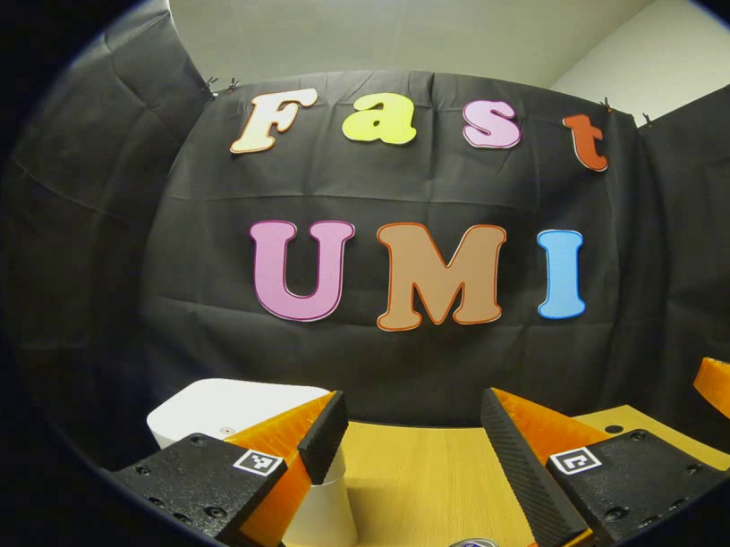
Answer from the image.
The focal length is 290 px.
| lens-to-spot at pixel <522, 266> distance (inches) | 25.0 |
| closer to viewer the spot at pixel <209, 175> vs the spot at pixel <416, 266> | spot at pixel <416, 266> |
| distance the spot at pixel <416, 266> to the spot at pixel <522, 266> (inches) | 10.7 |
| d(the spot at pixel <209, 175>, the spot at pixel <522, 193>) (inches) | 37.8 |
| the spot at pixel <522, 193> z distance from camera (inches) | 24.7 |
| the spot at pixel <506, 273> to the spot at pixel <582, 328> dist (inches) | 11.5 |
| distance camera to the spot at pixel <458, 398> (inches) | 25.8 |
